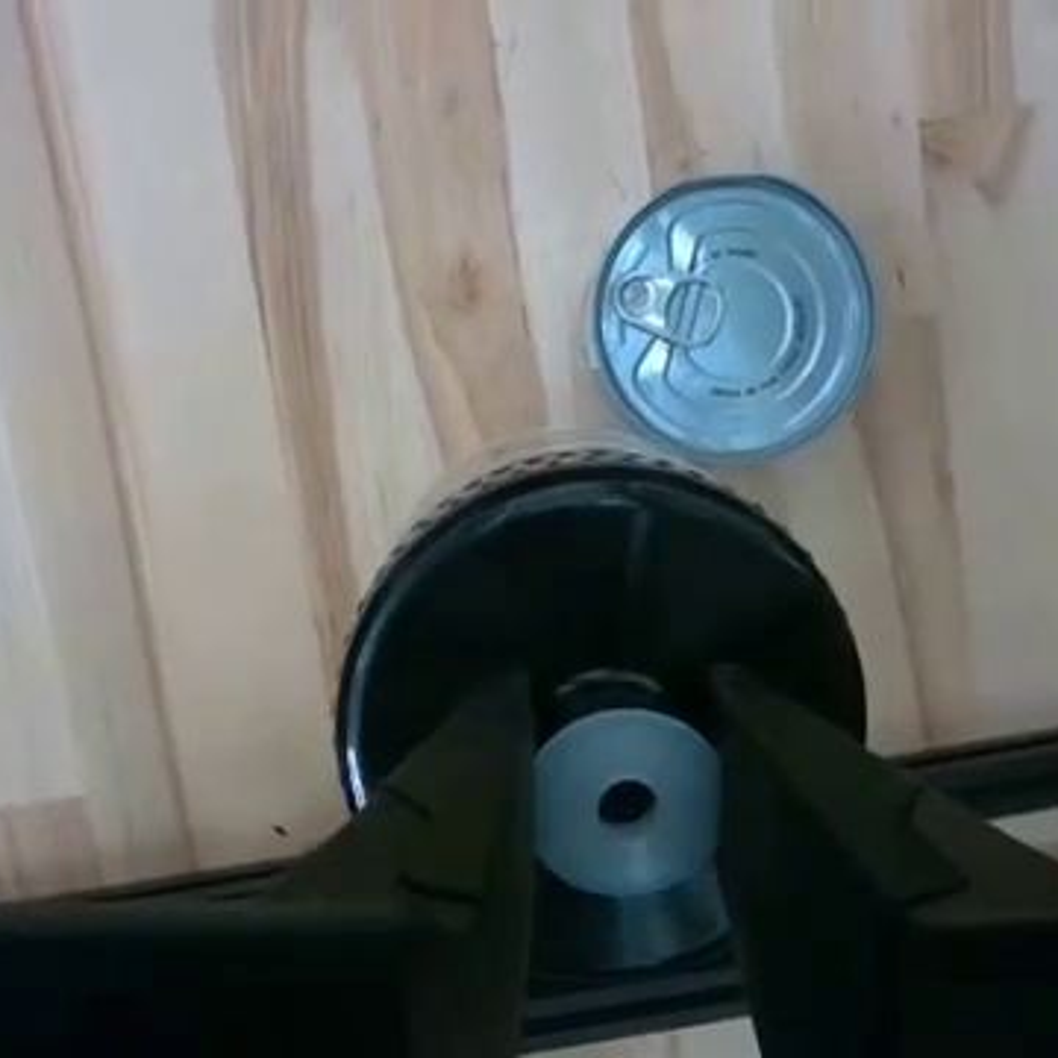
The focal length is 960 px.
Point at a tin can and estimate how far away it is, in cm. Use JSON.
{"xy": [733, 318], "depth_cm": 28.2}
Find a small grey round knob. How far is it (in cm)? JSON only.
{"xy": [615, 839], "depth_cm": 9.4}
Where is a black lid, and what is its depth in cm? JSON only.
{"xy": [601, 574], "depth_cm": 11.4}
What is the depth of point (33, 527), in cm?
30.8
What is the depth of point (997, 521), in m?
0.33
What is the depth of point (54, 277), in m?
0.30
